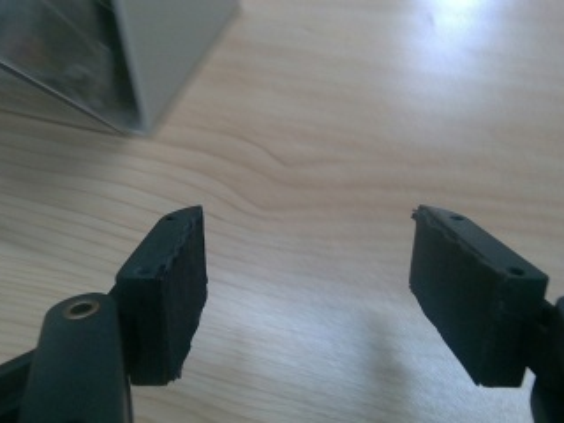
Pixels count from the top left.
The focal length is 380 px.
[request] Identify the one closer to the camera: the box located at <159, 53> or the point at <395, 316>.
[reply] The point at <395, 316>
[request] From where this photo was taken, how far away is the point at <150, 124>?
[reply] ~18.6 cm
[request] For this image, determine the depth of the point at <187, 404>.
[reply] ~12.1 cm
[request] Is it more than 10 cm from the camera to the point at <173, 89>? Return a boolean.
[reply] True
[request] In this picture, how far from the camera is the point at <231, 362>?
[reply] ~12.9 cm
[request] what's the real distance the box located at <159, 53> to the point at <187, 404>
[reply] ~15.0 cm
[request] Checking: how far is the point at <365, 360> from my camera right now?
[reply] ~12.8 cm
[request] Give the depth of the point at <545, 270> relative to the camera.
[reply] ~14.3 cm
